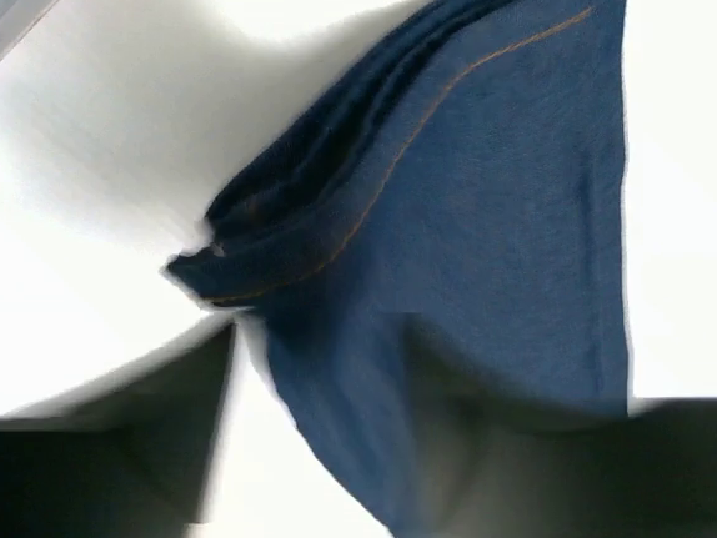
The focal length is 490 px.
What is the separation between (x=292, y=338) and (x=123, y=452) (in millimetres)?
130

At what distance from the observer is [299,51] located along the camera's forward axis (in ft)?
0.52

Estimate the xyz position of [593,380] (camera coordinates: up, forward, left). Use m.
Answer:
(-0.063, 0.284, -0.134)

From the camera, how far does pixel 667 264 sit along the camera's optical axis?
0.832ft

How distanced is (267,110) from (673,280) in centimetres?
22.6

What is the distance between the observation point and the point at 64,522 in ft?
0.20

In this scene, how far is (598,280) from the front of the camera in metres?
0.24

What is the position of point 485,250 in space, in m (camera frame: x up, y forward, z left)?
(0.008, 0.207, -0.053)

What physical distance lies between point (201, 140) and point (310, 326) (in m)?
0.08

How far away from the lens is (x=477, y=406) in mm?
78

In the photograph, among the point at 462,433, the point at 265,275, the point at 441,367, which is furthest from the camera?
the point at 265,275

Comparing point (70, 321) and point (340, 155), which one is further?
point (70, 321)

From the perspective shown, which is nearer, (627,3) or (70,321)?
(627,3)

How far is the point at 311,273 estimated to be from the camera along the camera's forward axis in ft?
0.61

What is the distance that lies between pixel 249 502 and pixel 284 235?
24.4 centimetres

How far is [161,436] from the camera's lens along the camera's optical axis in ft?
0.29

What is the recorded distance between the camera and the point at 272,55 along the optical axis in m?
0.16
